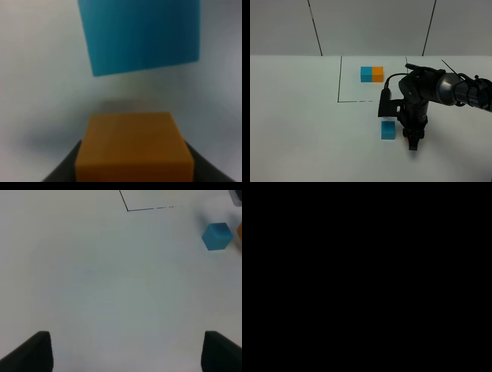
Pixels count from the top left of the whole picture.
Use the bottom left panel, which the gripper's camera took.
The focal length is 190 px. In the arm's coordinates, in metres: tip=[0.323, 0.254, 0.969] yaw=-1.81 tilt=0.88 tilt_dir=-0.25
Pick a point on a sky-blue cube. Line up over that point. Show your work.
Sky-blue cube: pixel (217, 236)
Where the gripper would land: (118, 366)
Error right in the picture ≈ 0.208 m
Error up in the picture ≈ 0.248 m
Picture right, in the arm's axes = (cos(yaw), sin(yaw)) = (cos(-1.81), sin(-1.81)) = (-0.237, -0.972)
Picture up, in the arm's axes = (-sin(yaw), cos(yaw)) = (0.972, -0.237)
Move = error right × picture right + error up × picture up = 0.208 × (-0.237, -0.972) + 0.248 × (0.972, -0.237) = (0.192, -0.261) m
New position = tip + move = (0.323, 0.254) + (0.192, -0.261) = (0.515, -0.007) m
Distance to move = √(0.192² + (-0.261)²) = 0.324 m
Lined up to begin with (within 0.02 m)? 0.324 ≥ 0.02, so no
